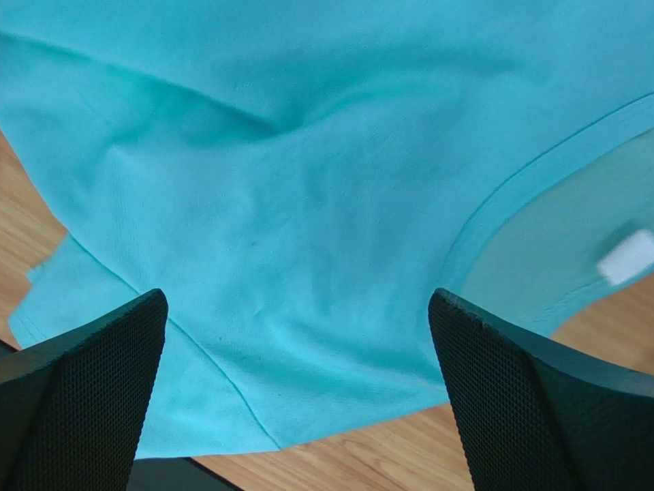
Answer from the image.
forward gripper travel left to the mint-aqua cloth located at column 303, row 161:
98mm.
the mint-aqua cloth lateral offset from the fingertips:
Right: 1mm.
